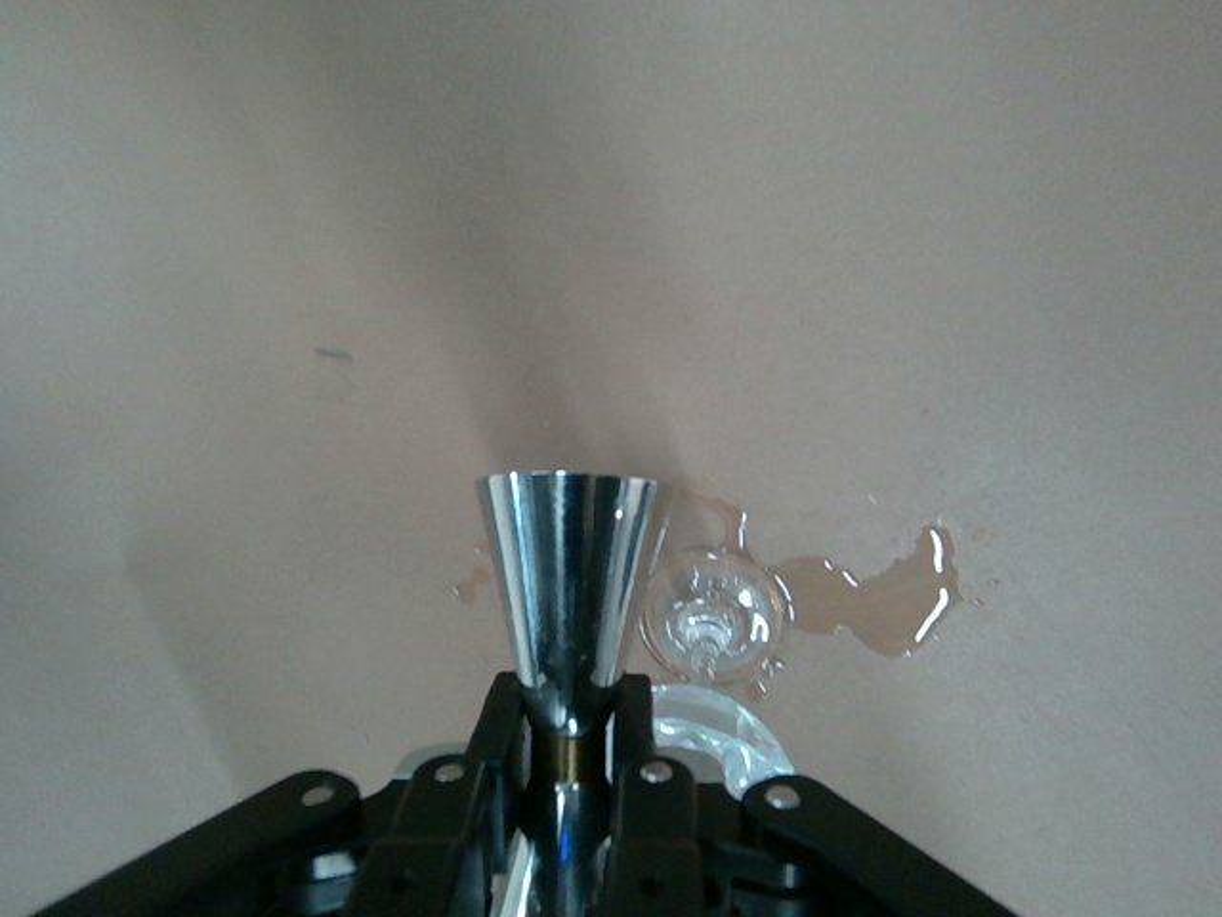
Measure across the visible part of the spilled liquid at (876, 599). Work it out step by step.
Physical span ≈ 7.1 cm
Edge pixels: (799, 619), (957, 580)
Span in pixels = sqrt((957 - 799)^2 + (619 - 580)^2) = 163 px
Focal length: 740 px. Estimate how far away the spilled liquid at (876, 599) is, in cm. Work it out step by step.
Depth = focal length * physical span / span in pixels = 740 * 7.1 / 163 = 32.2 cm
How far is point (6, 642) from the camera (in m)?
0.441
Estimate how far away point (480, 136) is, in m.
0.315
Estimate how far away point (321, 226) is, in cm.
33.9
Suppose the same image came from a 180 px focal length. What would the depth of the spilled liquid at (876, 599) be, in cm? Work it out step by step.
Depth = focal length * physical span / span in pixels = 180 * 7.1 / 163 = 7.8 cm
